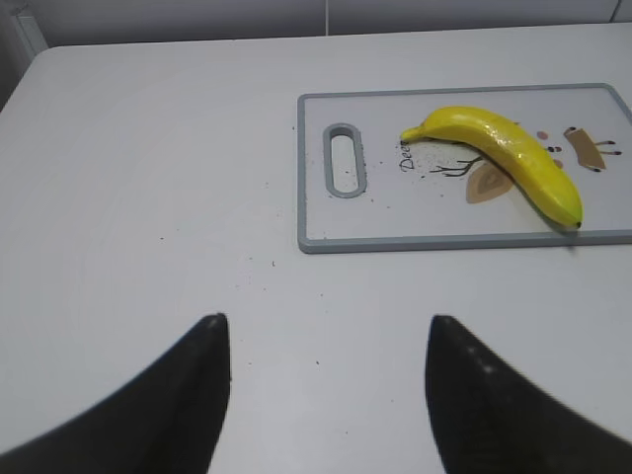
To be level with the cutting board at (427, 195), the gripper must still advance 334 millimetres.
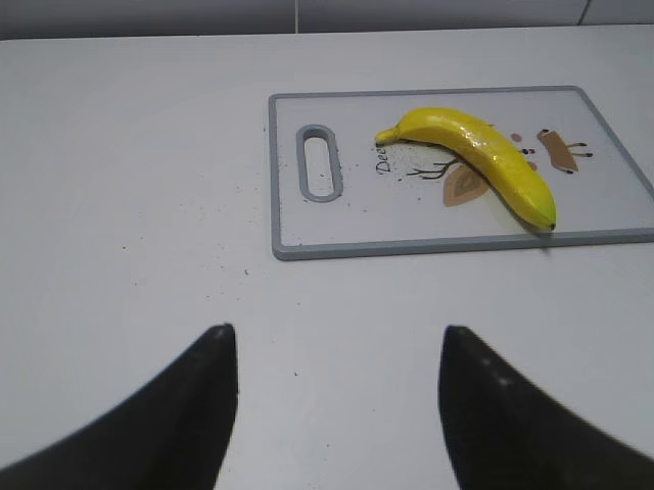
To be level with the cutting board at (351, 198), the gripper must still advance 337 millimetres.
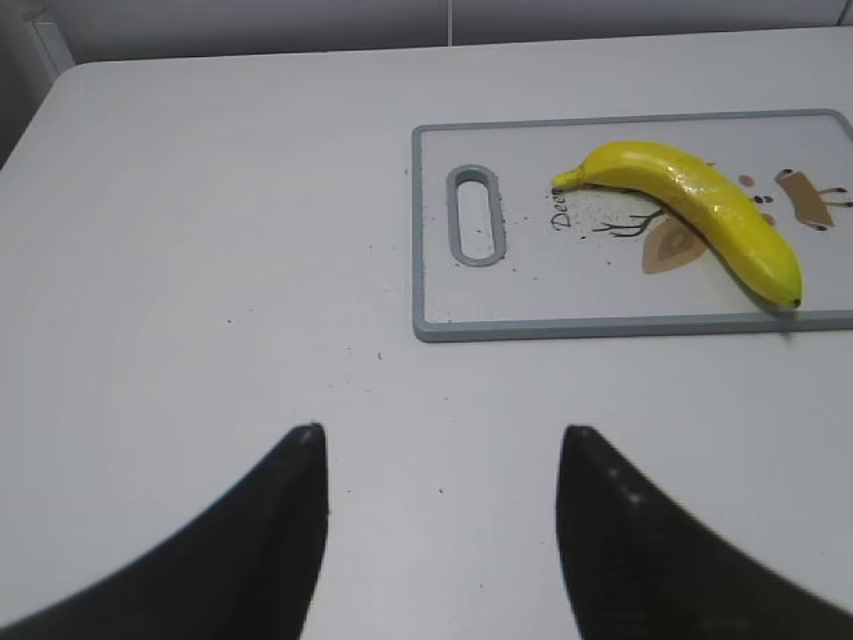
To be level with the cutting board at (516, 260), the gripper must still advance 333 millimetres.
